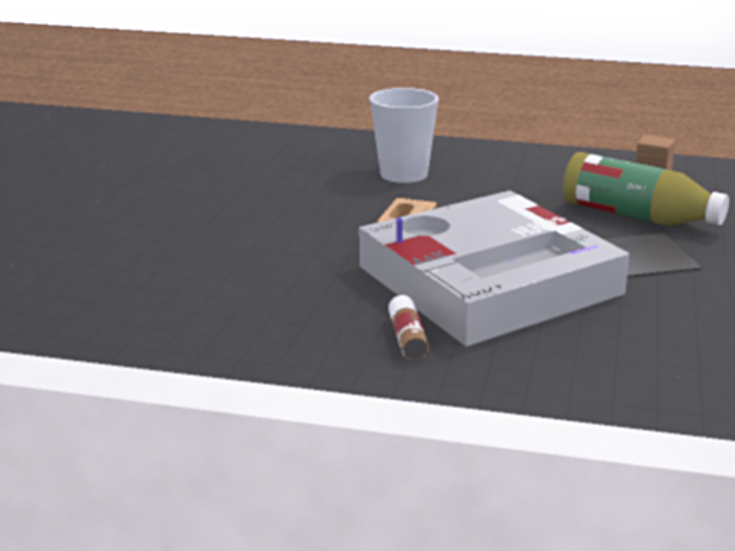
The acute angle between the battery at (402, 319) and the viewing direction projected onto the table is 7°.
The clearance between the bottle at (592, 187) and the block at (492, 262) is 3.0 inches.
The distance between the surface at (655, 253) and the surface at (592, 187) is 4.4 inches.
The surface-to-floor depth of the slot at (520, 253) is 0.6 inches.
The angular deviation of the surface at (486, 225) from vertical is 90°.
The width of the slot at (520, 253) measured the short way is 1.7 inches.
